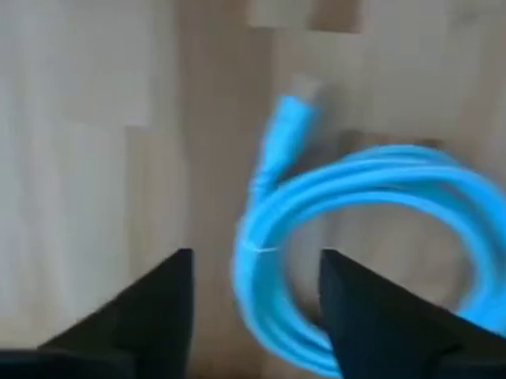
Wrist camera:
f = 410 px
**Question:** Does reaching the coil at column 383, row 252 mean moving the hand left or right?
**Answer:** Right.

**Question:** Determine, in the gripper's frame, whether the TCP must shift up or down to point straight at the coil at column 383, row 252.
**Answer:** Down.

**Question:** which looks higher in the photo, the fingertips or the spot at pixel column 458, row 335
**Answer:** The fingertips.

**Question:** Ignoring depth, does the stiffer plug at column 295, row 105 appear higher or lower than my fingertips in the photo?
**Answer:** Higher.

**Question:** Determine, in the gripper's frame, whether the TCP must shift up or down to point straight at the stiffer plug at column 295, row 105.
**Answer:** Up.

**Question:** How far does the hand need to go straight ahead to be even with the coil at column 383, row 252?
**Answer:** 9.2 cm.

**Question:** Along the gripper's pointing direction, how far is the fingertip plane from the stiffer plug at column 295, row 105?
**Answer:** 8.5 cm.

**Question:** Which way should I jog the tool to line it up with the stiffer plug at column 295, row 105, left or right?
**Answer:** Right.

